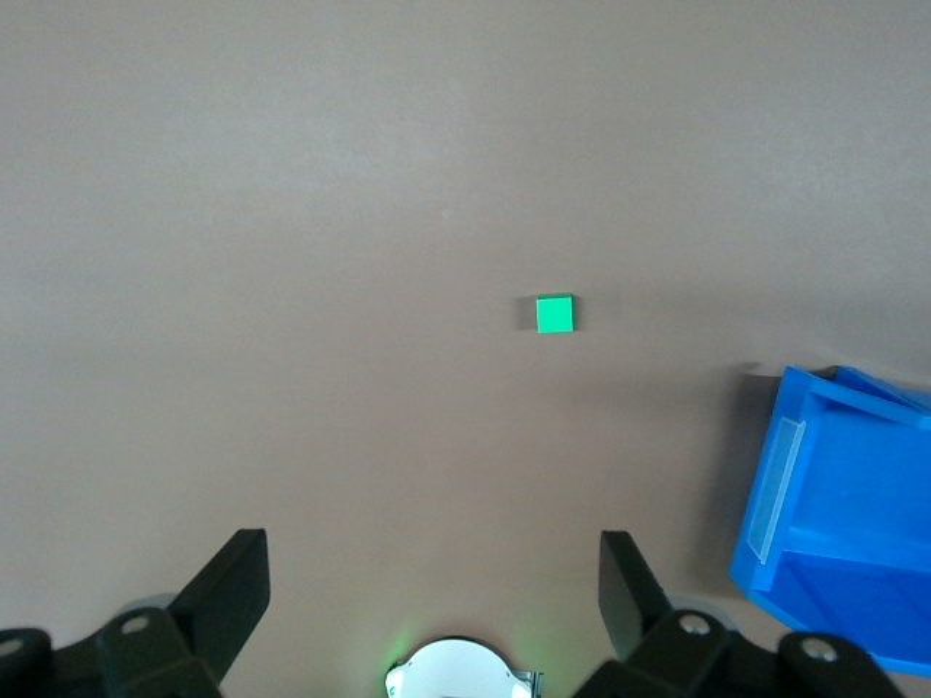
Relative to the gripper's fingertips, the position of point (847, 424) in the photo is higher.
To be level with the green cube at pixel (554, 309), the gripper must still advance 0.419m.
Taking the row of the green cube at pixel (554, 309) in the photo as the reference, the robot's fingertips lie below it.
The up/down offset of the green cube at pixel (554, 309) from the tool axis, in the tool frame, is 0.073m up.
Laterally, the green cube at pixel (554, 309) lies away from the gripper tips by 0.096m to the right.
